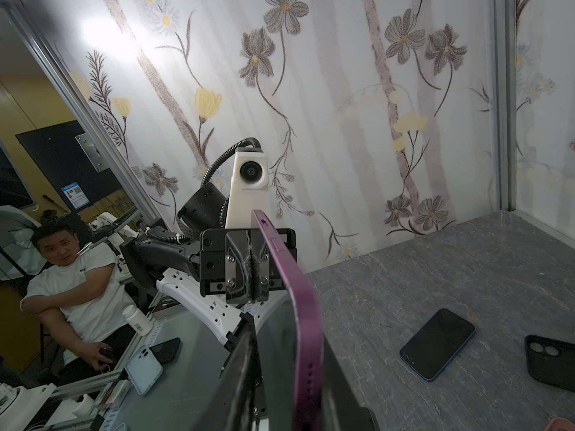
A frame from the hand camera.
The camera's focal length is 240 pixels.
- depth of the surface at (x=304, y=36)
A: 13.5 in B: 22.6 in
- B
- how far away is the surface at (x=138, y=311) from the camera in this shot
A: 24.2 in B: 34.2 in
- B
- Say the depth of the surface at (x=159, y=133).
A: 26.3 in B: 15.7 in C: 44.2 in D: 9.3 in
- A
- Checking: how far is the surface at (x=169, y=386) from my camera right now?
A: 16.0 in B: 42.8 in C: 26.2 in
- C
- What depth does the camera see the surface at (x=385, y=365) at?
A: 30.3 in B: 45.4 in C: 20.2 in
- C
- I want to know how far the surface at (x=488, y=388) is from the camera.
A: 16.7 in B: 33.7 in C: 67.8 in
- A
